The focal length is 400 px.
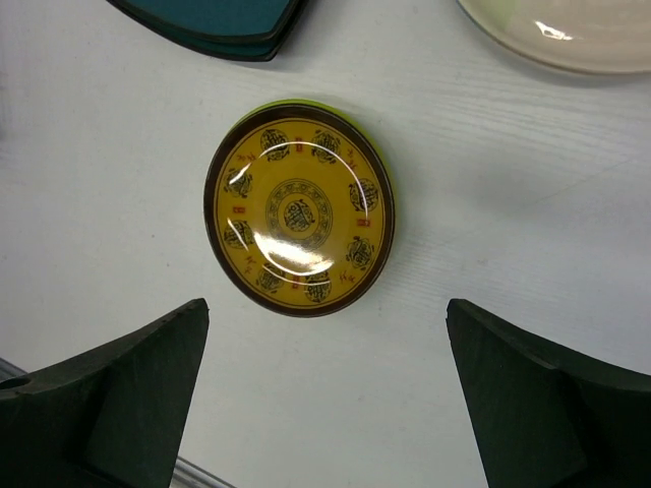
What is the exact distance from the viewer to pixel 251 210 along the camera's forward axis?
0.304 metres

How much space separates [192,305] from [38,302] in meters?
0.428

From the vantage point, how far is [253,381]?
0.358 metres

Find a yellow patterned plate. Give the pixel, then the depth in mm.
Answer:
[298,208], 291 mm

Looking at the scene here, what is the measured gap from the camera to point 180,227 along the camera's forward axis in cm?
35.0

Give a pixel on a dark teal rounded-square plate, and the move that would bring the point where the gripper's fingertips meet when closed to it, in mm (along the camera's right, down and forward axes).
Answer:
[209, 20], offset (-79, -175, 117)

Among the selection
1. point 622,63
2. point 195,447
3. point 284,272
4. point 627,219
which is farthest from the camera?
point 195,447

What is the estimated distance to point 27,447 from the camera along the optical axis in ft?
0.200

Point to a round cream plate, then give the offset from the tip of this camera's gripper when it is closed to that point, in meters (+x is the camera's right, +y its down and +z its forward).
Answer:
(570, 31), offset (0.131, -0.139, 0.064)

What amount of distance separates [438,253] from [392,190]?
57mm

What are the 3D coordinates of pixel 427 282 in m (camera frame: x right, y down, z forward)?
(0.068, 0.025, 0.280)

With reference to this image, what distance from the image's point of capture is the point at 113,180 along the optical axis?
14.46 inches

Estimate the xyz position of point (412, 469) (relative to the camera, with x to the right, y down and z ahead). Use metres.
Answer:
(0.066, 0.178, 0.318)

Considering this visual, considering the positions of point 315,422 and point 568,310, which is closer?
point 568,310

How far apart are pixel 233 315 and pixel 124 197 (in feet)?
0.492

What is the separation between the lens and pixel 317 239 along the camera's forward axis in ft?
0.951

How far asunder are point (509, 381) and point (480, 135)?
18.7cm

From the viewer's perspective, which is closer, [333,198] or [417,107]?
[417,107]

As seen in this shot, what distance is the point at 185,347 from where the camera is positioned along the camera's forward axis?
0.126 meters

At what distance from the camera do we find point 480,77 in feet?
0.788
